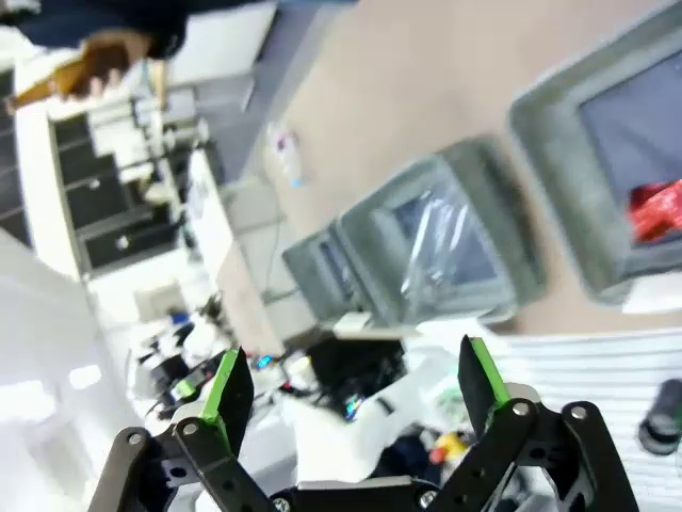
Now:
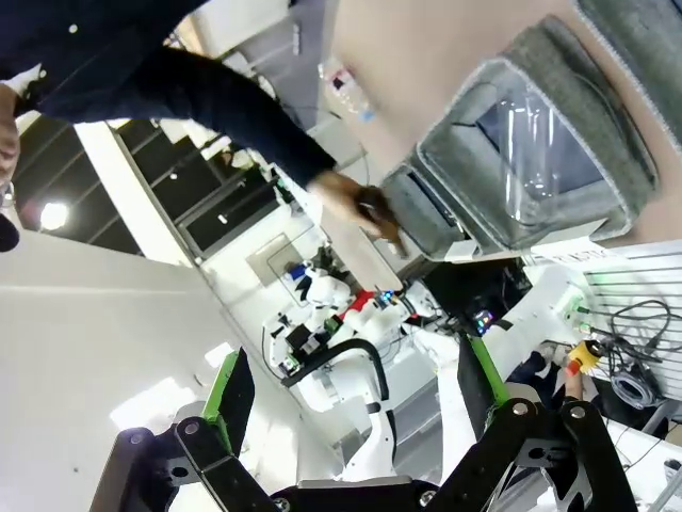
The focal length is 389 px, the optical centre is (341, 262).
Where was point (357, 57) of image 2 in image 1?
[305, 128]
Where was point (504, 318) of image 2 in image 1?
[381, 395]
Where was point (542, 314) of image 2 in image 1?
[416, 399]
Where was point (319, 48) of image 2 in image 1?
[265, 111]
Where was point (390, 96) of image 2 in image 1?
[324, 169]
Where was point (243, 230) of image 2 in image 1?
[136, 262]
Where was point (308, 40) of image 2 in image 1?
[258, 100]
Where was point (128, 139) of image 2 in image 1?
[60, 134]
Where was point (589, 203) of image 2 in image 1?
[479, 296]
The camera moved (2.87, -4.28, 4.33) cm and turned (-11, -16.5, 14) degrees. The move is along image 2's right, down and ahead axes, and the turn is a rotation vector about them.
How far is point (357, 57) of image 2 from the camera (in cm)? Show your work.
Match in image 1: (305, 128)
Lens distortion: too large to triangulate
Estimated depth ≈ 73.4 cm
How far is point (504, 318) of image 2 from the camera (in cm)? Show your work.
Match in image 1: (381, 395)
Lens distortion: too large to triangulate
Estimated depth ≈ 84.1 cm
